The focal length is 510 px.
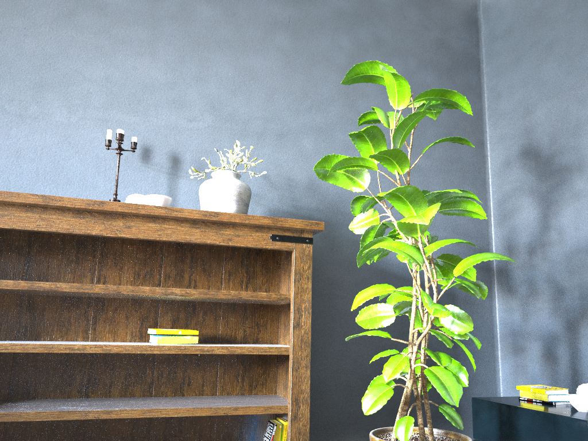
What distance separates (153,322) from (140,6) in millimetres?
1656

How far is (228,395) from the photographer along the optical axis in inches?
96.3

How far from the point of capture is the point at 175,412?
2.03 meters

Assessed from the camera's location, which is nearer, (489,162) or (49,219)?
(49,219)

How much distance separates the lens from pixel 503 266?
307 centimetres

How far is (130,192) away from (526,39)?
2459mm

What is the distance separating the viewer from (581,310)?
2.53m

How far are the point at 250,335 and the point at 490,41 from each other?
2472 mm

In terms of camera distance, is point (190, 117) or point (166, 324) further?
point (190, 117)

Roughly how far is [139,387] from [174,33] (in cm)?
182

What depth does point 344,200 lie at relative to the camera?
114 inches

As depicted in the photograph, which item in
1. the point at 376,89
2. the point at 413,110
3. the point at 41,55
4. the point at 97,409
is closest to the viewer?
the point at 97,409

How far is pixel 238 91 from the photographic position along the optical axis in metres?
2.79

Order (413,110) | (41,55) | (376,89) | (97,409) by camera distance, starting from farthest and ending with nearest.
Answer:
(376,89) → (41,55) → (413,110) → (97,409)

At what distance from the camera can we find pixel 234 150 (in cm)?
250

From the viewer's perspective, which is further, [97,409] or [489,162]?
[489,162]

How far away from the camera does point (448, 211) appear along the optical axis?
6.98 ft

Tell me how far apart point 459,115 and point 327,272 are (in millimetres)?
1395

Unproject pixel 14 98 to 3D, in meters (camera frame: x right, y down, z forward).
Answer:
(-1.32, -0.62, 2.41)

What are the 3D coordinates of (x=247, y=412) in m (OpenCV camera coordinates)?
(-0.19, 0.77, 2.12)

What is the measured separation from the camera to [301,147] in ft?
9.38

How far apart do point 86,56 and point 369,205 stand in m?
1.59

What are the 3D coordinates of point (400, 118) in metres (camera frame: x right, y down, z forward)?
(0.48, -0.49, 2.28)
